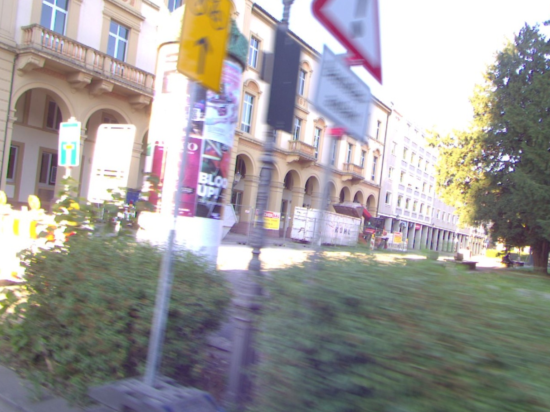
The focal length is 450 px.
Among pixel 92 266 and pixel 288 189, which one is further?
pixel 288 189

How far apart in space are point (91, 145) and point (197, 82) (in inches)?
1096

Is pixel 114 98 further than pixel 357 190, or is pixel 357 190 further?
pixel 357 190

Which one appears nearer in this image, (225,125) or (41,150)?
(225,125)

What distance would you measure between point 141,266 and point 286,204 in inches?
1606

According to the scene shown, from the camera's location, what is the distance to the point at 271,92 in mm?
2989

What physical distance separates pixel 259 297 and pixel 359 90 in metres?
6.00

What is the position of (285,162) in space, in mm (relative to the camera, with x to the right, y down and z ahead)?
(1012, -3495, 37981)

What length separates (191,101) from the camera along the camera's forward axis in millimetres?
7310

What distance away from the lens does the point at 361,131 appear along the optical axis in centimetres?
229

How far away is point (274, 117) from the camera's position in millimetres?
3007

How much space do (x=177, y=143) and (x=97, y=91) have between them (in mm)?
18137

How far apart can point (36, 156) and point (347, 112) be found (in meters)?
27.4

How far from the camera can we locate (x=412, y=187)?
197 ft

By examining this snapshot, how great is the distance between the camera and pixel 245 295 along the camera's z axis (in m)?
7.89

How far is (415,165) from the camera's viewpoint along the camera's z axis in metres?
60.2

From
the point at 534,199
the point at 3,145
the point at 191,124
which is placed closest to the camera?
the point at 191,124

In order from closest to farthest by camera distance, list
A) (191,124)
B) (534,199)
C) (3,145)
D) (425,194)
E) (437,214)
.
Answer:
(191,124) < (534,199) < (3,145) < (425,194) < (437,214)

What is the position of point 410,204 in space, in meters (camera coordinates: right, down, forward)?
(18.64, -0.17, 59.93)

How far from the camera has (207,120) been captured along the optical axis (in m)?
7.29

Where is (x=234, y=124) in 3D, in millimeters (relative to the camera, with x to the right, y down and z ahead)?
(-660, -1335, 7886)

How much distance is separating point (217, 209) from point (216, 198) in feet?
0.63

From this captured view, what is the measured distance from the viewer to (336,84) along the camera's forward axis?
2.04 meters
